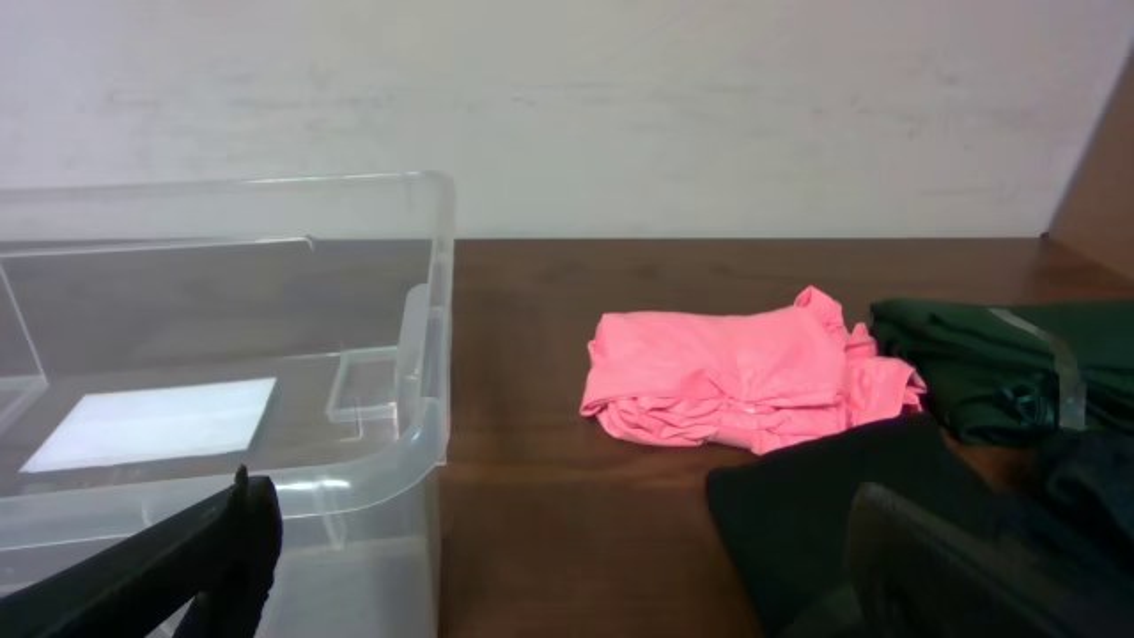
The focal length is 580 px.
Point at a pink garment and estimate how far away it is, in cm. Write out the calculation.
Location: (762, 381)
Edge pixels: (583, 397), (884, 357)
Apparent size = sqrt((884 - 583)^2 + (397 - 357)^2) = 304 px
True size: about 19.1 cm
Distance = focal length * true size / apparent size = 580 * 19.1 / 304 = 36.4 cm
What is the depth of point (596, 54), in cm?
51.8
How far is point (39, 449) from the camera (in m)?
0.330
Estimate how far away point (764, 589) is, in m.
0.237
